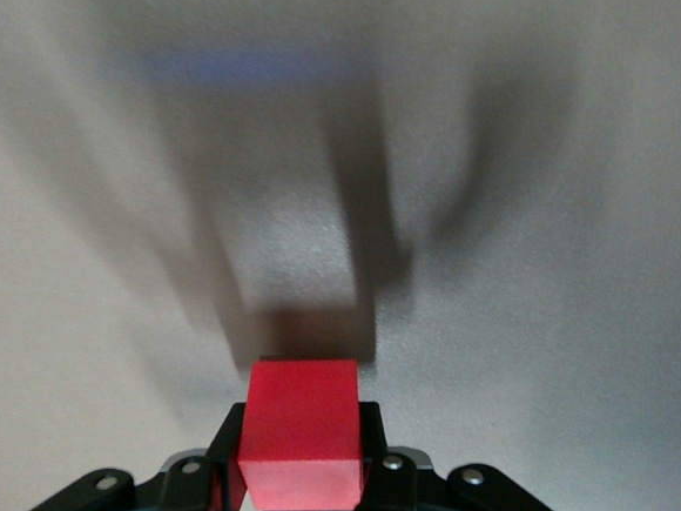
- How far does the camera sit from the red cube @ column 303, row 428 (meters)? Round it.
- about 0.14 meters
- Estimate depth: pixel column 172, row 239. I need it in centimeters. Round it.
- about 14 centimeters
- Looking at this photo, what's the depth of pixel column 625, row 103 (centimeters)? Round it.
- about 12 centimeters
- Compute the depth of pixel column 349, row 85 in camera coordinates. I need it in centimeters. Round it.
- about 11 centimeters
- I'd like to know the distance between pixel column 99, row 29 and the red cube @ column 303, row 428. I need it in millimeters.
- about 118 millimeters
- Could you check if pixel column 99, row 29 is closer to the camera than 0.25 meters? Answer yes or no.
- yes
